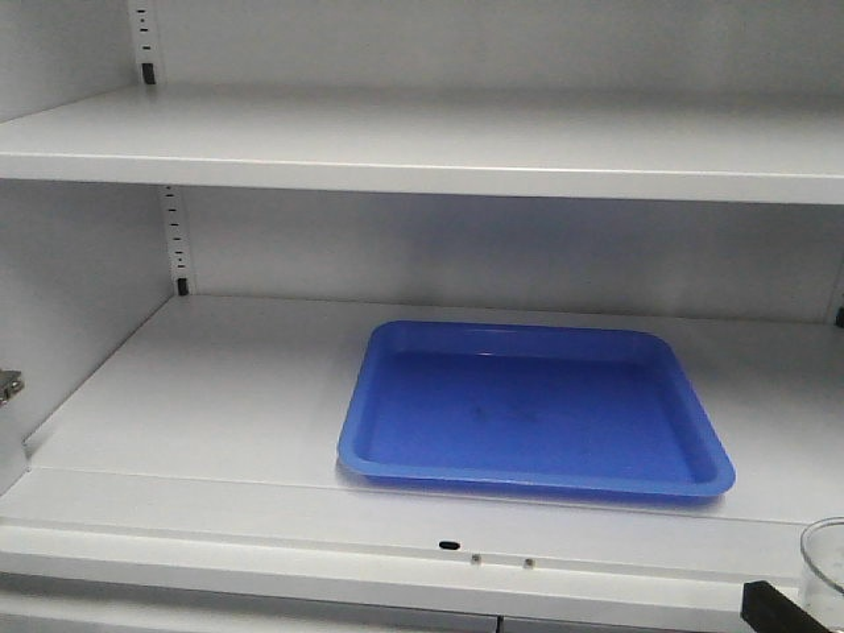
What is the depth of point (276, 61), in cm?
78.0
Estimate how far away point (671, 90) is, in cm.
74.9
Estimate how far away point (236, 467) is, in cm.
58.2
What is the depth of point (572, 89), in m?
0.757
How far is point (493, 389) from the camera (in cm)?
68.7
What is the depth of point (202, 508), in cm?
53.7
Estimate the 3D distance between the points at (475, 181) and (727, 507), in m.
0.348
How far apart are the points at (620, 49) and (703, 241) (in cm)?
26.2
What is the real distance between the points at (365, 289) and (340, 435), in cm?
31.1
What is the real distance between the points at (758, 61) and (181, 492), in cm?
74.3
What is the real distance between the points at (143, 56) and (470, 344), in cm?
52.0
